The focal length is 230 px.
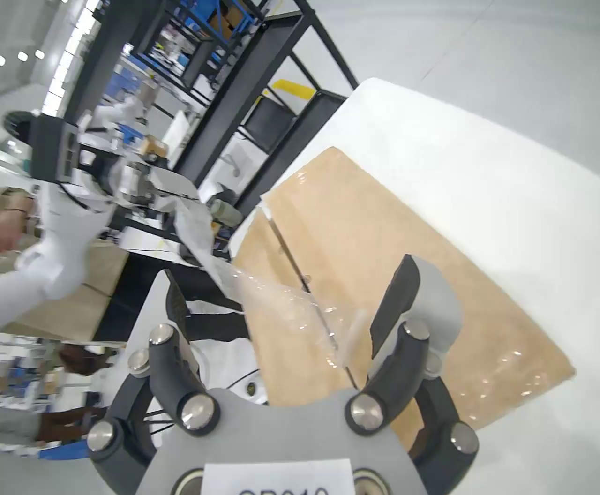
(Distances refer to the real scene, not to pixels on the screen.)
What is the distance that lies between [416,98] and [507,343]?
0.466 meters

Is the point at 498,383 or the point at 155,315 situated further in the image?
the point at 498,383

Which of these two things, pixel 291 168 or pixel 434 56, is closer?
pixel 291 168

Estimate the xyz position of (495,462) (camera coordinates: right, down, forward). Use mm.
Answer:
(217, 236, 216)

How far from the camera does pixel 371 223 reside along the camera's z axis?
8.59 inches

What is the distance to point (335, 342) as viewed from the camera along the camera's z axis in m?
0.204

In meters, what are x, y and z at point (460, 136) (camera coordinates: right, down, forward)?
(0.263, -0.172, 0.346)

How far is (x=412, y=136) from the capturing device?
40.6cm

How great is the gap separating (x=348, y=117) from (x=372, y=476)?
612 mm

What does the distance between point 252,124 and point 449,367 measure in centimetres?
195.7

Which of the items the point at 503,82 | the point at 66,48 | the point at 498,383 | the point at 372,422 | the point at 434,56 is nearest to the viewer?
the point at 372,422

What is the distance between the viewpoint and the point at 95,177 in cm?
28.9

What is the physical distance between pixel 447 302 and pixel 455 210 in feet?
1.013

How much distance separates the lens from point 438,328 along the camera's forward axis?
7.7 cm

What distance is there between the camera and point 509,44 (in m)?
0.844

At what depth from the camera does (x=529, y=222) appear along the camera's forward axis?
25.6 centimetres

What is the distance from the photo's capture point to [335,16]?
1.830 meters
